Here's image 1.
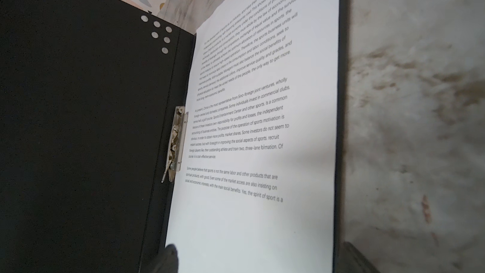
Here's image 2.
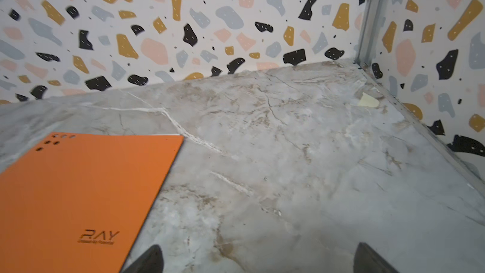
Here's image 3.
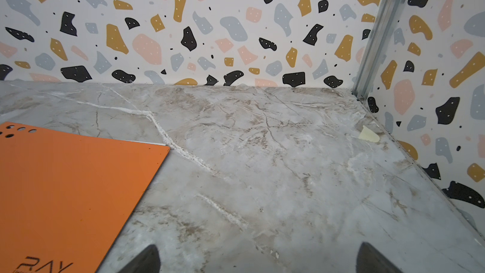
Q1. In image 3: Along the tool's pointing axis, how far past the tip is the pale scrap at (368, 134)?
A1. about 24.0 cm

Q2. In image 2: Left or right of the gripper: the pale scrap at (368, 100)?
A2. right

